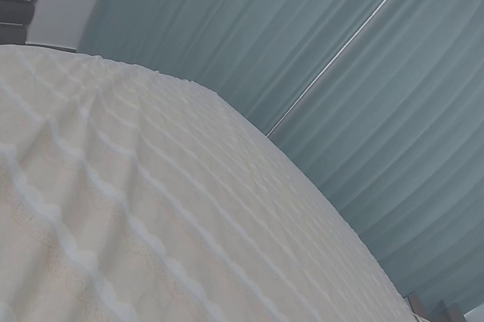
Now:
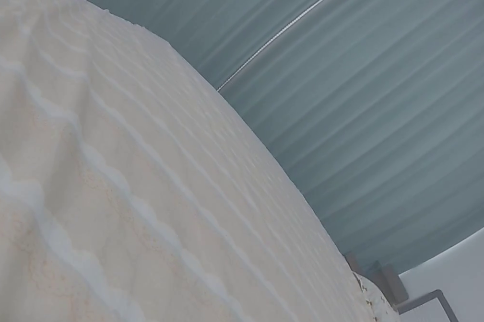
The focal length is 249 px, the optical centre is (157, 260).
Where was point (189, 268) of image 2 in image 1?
[211, 317]
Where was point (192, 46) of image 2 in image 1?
[241, 93]
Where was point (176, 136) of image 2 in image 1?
[214, 197]
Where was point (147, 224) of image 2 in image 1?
[178, 281]
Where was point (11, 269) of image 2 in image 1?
[74, 312]
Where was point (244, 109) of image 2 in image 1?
[296, 150]
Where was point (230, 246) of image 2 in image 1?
[256, 296]
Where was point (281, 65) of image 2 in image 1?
[328, 103]
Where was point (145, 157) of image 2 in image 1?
[182, 222]
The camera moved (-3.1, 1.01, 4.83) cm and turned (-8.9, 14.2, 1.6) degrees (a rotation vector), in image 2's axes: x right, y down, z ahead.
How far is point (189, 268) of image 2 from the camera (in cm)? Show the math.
Same point in image 1: (211, 317)
Lens distortion: small
Without the rotation = (211, 317) rotated by (8.9, -14.2, -1.6) degrees = (149, 276)
Disparity in x = 149 - 189 = -40 px
Pixels from centre = 149 - 157 = -8 px
Depth = (focal length * move right - pixels from centre * move ahead) / disparity = (249 * (-3.1) - (-8) * 4.83) / (-40) = (-771.9 - (-38.64)) / (-40) = -733.26 / (-40) = 18.3 cm
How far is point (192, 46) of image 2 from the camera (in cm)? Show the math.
Same point in image 1: (241, 93)
Lens distortion: too large to triangulate
Depth by eye: about 103.1 cm
